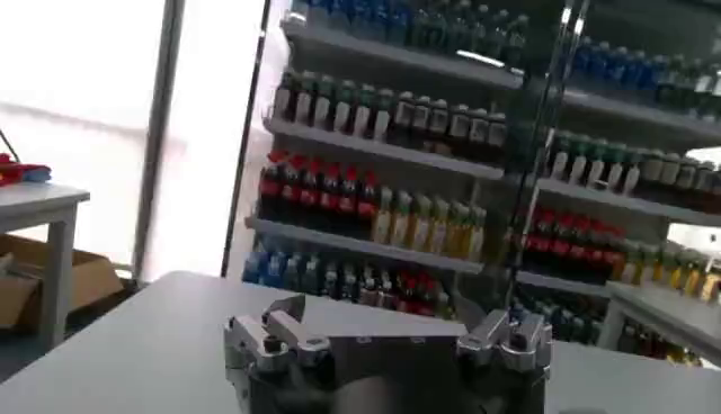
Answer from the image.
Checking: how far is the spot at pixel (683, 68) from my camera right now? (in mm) 1422 mm.
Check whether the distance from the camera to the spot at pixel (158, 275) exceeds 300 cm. Nope.
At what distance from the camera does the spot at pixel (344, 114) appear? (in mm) 1339 mm.
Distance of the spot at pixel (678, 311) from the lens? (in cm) 106.3 cm.
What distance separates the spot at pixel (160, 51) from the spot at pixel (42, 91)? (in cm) 65.4 cm.
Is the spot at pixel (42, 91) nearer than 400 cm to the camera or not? Yep.
